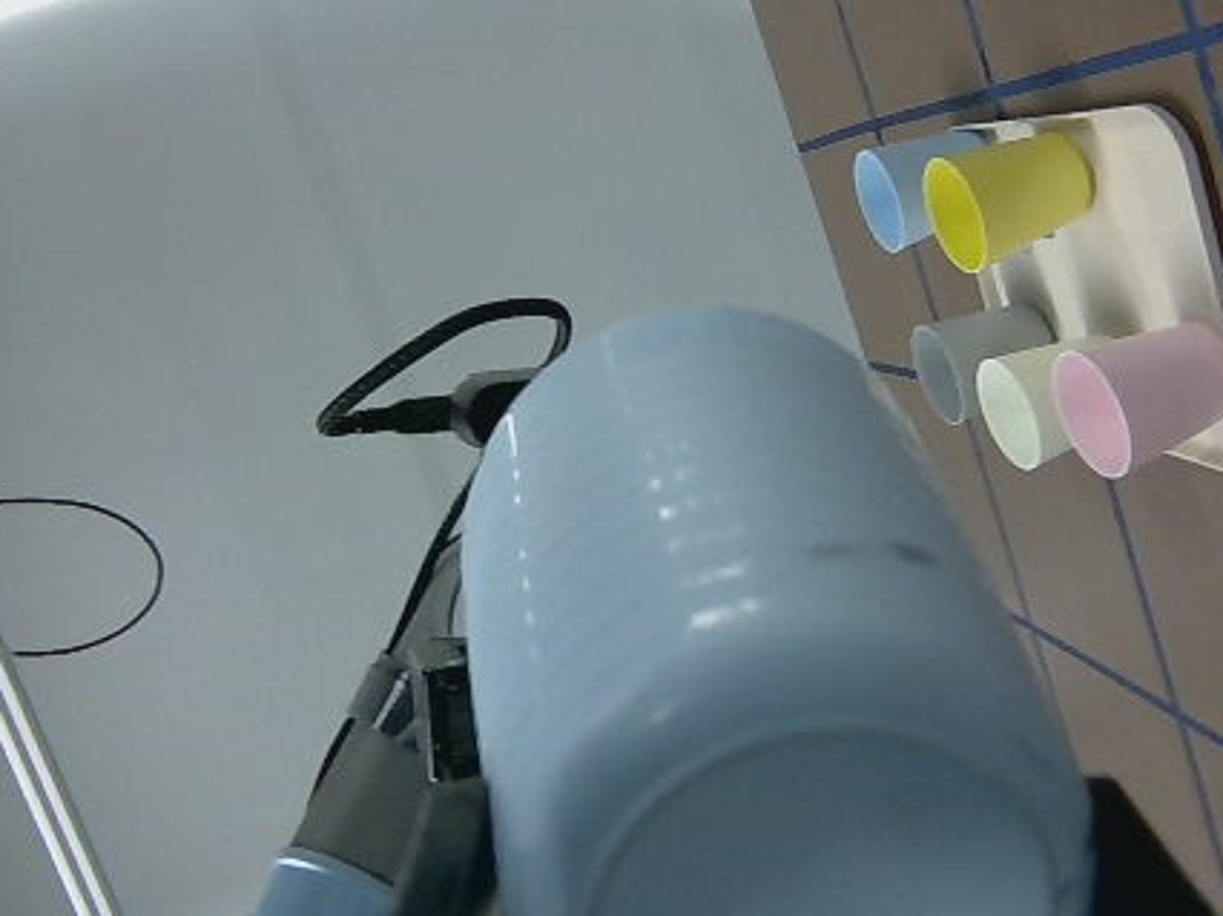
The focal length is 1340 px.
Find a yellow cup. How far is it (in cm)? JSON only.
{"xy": [1003, 193], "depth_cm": 83.4}
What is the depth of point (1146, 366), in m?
0.74
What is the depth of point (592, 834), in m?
0.12
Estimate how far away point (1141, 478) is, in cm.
92.0
